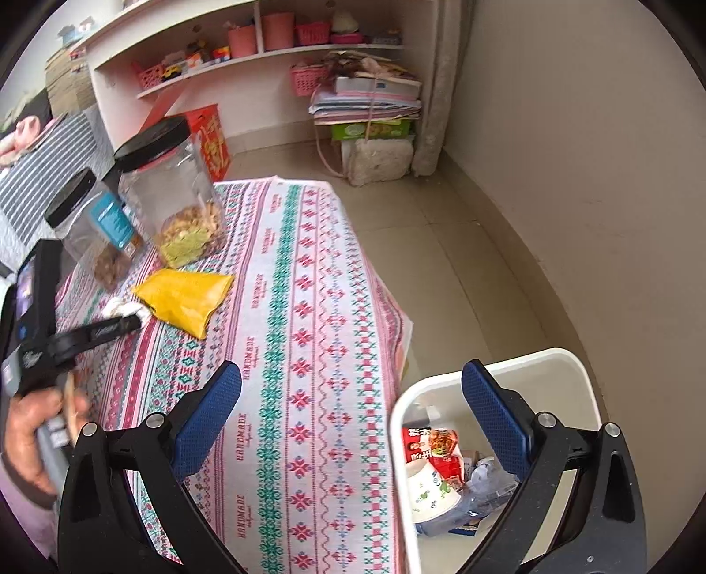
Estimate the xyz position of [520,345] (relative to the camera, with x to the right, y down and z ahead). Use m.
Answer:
(0.366, 0.127, 0.510)

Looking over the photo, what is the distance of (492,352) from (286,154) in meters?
1.009

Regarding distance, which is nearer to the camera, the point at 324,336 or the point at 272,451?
the point at 272,451

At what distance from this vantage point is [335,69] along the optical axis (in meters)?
0.614

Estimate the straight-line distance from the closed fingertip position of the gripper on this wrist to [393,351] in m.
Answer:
0.146

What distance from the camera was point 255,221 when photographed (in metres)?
0.331

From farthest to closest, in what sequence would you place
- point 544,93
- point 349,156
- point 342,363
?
point 349,156 → point 544,93 → point 342,363

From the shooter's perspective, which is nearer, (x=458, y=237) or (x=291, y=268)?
(x=291, y=268)

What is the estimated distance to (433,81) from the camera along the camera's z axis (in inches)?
23.07

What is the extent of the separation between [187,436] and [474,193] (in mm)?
858

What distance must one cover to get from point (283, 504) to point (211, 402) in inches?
5.79

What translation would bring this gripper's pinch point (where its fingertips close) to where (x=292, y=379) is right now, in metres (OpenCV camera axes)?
(-0.054, 0.042, 0.090)

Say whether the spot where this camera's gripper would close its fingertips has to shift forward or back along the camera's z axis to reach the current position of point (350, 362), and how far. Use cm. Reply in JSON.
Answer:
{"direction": "forward", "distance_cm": 10.0}

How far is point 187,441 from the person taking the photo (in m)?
0.060

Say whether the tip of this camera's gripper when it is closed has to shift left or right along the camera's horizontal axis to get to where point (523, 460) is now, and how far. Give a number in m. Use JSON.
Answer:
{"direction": "right", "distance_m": 0.047}

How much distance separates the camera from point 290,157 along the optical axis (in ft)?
3.190

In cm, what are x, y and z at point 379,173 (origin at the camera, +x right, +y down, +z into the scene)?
(7.9, -36.3, 80.4)

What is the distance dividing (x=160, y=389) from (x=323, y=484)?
179 mm

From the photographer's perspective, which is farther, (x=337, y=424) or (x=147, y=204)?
(x=147, y=204)

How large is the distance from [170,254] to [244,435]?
229 mm

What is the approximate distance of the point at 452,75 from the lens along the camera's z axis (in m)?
0.547

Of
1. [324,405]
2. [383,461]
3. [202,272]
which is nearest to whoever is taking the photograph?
[383,461]

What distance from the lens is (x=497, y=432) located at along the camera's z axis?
7.2 centimetres

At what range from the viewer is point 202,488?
0.154m

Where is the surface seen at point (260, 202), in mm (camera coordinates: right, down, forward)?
(-131, -120, 352)

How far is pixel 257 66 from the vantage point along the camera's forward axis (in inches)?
29.63

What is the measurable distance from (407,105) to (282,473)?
2.813 ft
